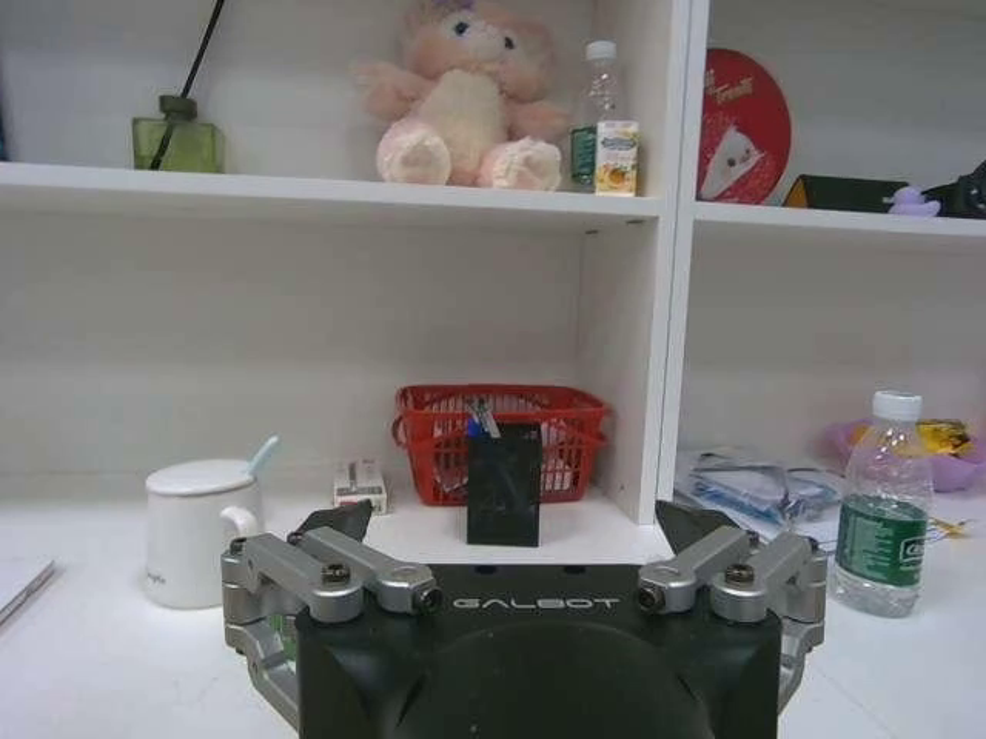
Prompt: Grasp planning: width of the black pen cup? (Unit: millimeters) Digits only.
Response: 69

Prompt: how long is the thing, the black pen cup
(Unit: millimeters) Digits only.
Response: 125

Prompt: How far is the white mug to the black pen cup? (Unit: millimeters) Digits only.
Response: 266

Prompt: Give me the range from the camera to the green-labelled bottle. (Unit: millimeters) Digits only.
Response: 471

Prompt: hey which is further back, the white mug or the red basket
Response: red basket

